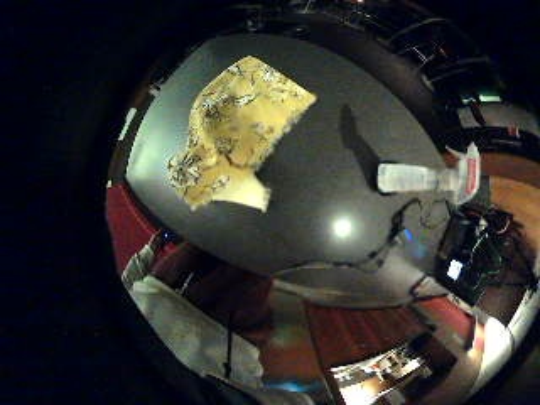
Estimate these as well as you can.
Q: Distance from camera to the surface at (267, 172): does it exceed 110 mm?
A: yes
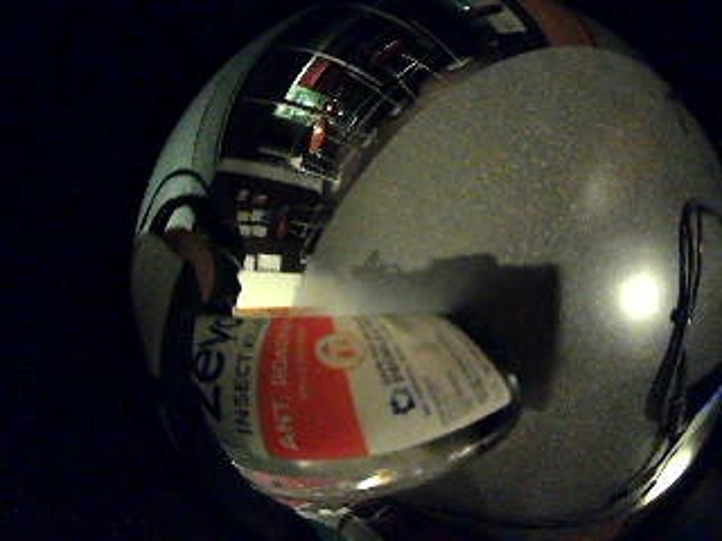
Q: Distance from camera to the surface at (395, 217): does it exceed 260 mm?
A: no
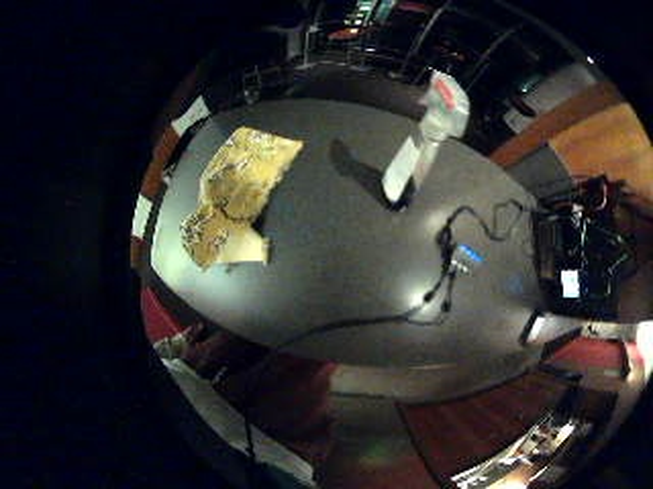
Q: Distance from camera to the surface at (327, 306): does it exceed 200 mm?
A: yes
